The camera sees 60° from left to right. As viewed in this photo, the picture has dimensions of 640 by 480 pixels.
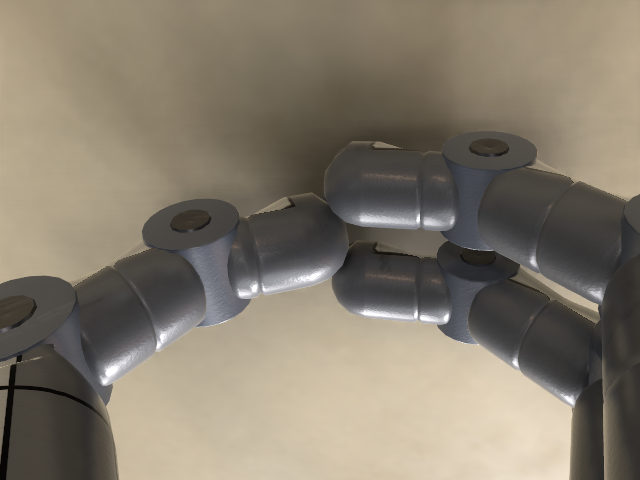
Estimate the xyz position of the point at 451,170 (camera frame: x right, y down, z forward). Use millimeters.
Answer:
(22, -12, 94)

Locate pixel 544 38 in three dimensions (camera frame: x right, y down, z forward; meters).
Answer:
(0.041, -0.036, 0.100)

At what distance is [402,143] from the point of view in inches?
4.41

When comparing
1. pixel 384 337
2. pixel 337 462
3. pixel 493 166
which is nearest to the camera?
pixel 493 166

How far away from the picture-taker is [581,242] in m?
0.078

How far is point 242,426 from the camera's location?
16.4cm

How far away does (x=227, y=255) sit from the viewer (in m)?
0.101

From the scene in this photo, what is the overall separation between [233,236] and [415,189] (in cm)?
3.4

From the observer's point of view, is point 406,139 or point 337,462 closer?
point 406,139

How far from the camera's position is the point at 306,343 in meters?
0.144

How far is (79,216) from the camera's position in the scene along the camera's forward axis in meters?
0.124

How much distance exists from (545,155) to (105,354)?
0.091 meters

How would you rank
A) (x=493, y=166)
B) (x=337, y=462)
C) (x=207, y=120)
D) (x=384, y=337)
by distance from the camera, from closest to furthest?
1. (x=493, y=166)
2. (x=207, y=120)
3. (x=384, y=337)
4. (x=337, y=462)

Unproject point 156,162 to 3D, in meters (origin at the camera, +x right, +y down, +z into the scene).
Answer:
(-0.034, -0.016, 0.116)

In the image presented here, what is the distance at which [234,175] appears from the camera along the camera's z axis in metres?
0.117

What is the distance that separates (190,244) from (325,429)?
0.294ft

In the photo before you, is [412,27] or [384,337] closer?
[412,27]

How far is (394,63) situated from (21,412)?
8.2cm

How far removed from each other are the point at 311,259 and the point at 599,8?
68 millimetres

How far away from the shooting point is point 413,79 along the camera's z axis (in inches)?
4.12

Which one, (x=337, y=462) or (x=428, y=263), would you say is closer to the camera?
(x=428, y=263)

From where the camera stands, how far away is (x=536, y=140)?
111mm

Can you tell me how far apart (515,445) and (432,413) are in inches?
1.15
